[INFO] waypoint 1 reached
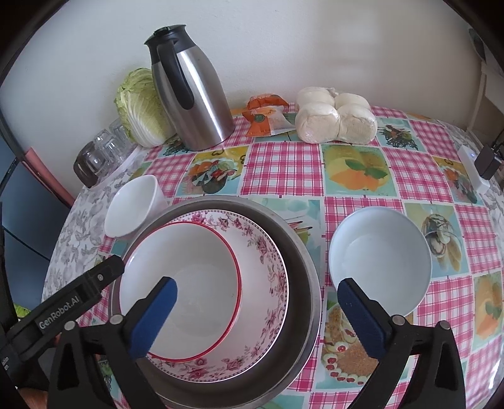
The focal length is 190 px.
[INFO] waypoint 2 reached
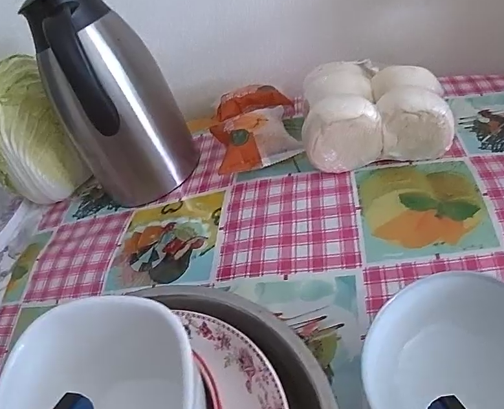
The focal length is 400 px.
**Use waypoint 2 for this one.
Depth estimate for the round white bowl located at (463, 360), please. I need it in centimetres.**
19.6

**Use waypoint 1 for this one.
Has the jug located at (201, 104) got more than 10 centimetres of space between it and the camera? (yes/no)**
yes

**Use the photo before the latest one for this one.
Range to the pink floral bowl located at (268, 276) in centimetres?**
17.9

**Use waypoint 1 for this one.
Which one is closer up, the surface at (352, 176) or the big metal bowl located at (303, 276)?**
big metal bowl located at (303, 276)

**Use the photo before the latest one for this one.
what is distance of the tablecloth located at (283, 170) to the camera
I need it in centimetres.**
29.3

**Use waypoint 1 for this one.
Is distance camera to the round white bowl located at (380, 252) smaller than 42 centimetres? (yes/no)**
yes

